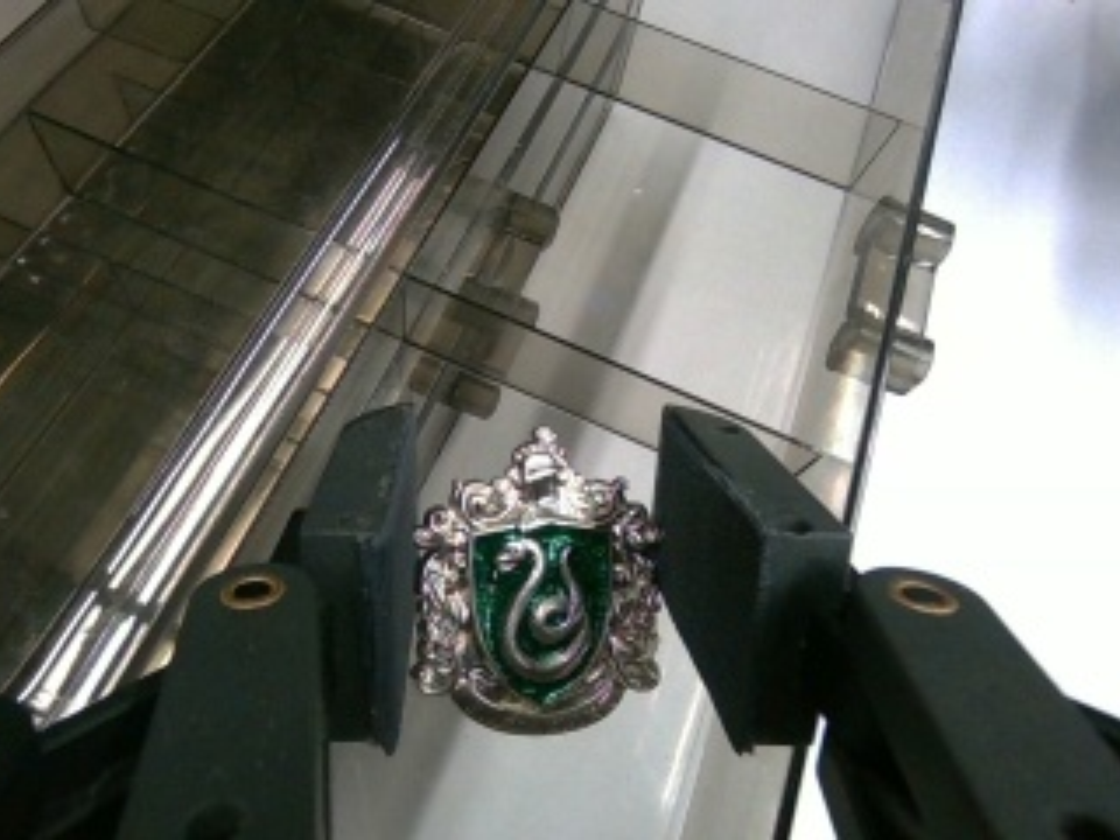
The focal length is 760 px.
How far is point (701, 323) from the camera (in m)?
0.225
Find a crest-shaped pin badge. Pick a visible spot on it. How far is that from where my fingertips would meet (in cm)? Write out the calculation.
Where the fingertips would meet: at (537, 470), depth ≈ 11.4 cm
Crest-shaped pin badge: at (537, 603), depth ≈ 8.5 cm
Forward = object depth − fingertip depth = 8.5 − 11.4 = -2.9 cm
Right of the fingertips ≈ -0.2 cm
Down from the fingertips ≈ 1.3 cm
Distance = √(forward² + right² + down²) = √((-2.9)² + (-0.2)² + 1.3²) = 3.2 cm
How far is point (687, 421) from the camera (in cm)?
9.4
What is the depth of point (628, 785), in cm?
16.8
